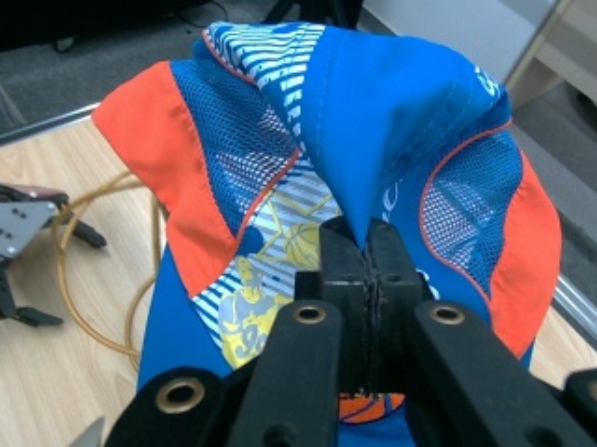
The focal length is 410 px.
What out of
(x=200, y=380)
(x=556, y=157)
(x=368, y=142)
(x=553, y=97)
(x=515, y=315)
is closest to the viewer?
(x=200, y=380)

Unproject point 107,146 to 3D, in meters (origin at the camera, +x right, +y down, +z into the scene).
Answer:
(-0.259, -0.105, 0.562)

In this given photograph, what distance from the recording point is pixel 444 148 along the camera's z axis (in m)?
0.14

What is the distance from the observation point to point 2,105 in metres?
1.36

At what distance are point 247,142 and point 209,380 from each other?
0.323ft

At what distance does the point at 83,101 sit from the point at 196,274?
151.1 cm

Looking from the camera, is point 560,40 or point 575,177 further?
point 575,177

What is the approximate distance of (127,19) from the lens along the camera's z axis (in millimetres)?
1536

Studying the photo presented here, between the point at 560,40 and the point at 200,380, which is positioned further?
the point at 560,40

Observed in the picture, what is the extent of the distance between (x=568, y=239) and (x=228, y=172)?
151.3 centimetres

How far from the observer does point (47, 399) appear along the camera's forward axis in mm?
396

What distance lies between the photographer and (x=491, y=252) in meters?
0.14

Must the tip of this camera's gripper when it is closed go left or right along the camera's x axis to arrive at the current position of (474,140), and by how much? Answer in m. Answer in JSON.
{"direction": "right", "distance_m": 0.046}

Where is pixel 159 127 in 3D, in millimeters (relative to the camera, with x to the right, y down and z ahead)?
(-51, -36, 153)

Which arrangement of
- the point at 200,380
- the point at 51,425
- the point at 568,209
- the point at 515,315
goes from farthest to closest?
the point at 568,209 > the point at 51,425 > the point at 515,315 > the point at 200,380

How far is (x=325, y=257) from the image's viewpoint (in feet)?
0.30

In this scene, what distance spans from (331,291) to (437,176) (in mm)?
78

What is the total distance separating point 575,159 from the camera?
1.53 metres

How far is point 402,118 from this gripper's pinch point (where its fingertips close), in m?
0.04

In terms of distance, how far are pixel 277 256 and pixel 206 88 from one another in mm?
66

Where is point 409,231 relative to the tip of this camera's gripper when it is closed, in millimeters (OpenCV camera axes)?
(23, -6, 26)

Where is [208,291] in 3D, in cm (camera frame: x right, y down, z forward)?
(-3.1, 2.4, 14.3)

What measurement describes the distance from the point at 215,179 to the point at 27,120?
4.926ft

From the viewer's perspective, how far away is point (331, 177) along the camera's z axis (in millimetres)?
104

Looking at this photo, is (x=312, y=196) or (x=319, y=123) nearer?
(x=319, y=123)

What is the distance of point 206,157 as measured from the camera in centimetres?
14.9

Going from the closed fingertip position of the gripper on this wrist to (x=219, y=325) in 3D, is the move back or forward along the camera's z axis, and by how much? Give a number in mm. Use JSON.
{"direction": "forward", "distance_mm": 26}
